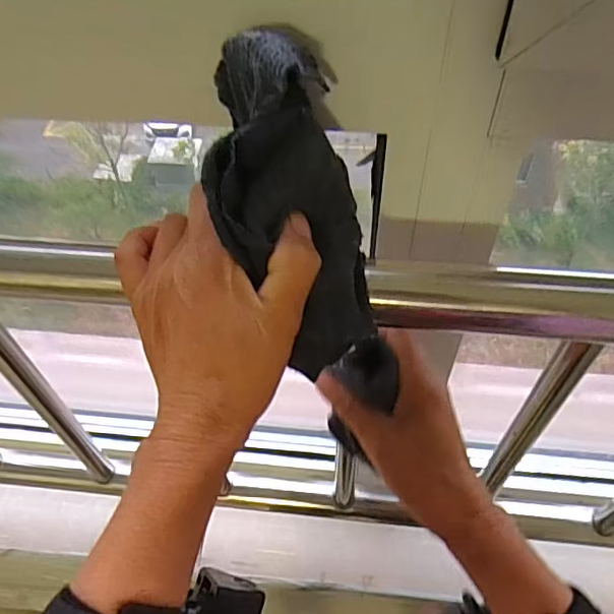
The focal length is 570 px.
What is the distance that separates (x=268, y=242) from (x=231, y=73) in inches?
3.06

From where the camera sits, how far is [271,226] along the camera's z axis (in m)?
0.264

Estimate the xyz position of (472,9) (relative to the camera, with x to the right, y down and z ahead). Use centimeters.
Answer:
(7.1, -12.8, 24.5)

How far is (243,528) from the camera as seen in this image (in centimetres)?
69.5

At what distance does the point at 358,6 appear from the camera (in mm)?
259

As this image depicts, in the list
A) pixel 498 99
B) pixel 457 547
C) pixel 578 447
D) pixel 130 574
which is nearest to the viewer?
pixel 130 574

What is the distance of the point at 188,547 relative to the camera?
0.798 ft

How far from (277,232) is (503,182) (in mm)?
139

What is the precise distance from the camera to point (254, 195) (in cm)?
26.0

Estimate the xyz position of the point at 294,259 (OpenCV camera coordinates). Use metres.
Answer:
(-0.006, -0.022, 0.259)

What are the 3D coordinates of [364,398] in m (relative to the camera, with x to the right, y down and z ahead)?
(0.035, 0.055, 0.342)

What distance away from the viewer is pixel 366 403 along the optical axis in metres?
0.342

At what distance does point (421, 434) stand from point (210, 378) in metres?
0.140

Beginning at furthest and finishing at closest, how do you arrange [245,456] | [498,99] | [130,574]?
[245,456] → [498,99] → [130,574]

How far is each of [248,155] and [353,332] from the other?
0.099 m

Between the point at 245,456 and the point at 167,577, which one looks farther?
the point at 245,456

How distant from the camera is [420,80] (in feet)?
0.911

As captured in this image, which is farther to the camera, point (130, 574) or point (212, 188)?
point (212, 188)

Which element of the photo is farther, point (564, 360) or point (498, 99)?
point (564, 360)

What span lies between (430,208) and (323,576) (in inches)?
19.33

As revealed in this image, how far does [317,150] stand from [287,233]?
4.3 cm

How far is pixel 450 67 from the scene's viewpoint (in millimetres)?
269

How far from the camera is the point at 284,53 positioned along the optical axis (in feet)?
0.755
